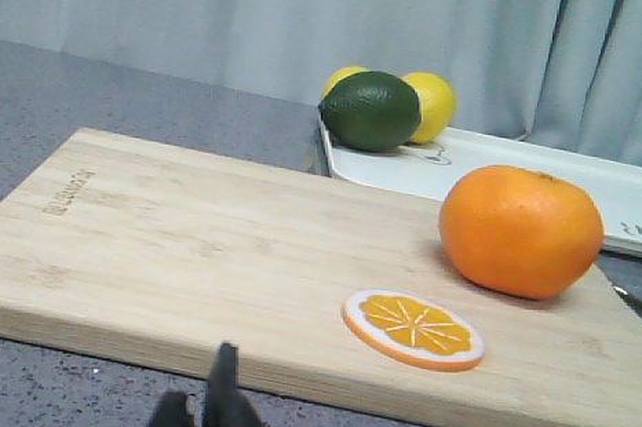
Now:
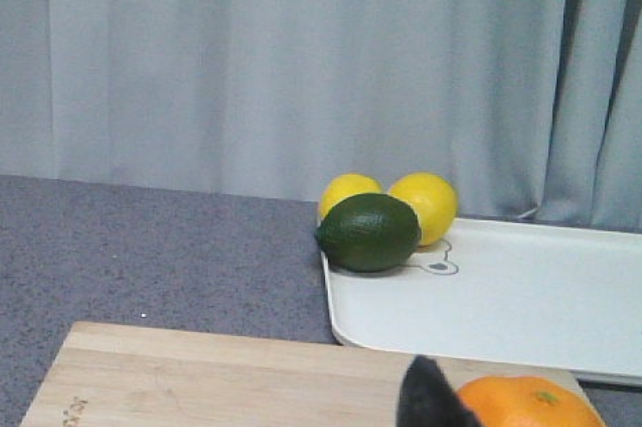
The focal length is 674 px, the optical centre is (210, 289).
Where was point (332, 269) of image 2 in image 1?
[332, 142]
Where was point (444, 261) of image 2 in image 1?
[437, 155]
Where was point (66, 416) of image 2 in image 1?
[74, 178]
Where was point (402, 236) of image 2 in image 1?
[404, 112]
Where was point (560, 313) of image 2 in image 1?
hidden
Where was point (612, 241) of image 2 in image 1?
[594, 166]
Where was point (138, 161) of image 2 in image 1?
[144, 43]
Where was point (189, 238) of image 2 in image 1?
[191, 108]
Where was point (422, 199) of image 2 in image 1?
[424, 91]
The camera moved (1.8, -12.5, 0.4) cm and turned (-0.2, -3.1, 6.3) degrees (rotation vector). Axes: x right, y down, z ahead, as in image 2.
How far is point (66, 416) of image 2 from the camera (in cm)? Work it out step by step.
In image 1: (74, 178)
Lens distortion: small
Corrected for the turn = (74, 178) rotated by (0.2, 3.1, -6.3) degrees = (100, 190)
Shift in y = 190 - 416 = -226 px
Pixels from centre = 190 - 289 = -99 px
Depth = (focal length * move down - pixels from centre * move ahead) / shift = (674 * (-12.5) - (-99) * 0.4) / (-226) = (-8425 - (-39.6)) / (-226) = -8385.4 / (-226) = 37.1 cm
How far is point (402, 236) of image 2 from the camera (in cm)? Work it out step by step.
In image 1: (404, 112)
Lens distortion: small
Corrected for the turn = (404, 112) rotated by (0.2, 3.1, -6.3) degrees = (423, 84)
Shift in y = 84 - 236 = -152 px
Pixels from centre = 84 - 289 = -205 px
Depth = (focal length * move down - pixels from centre * move ahead) / shift = (674 * (-12.5) - (-205) * 0.4) / (-152) = (-8425 - (-82)) / (-152) = -8343 / (-152) = 54.9 cm
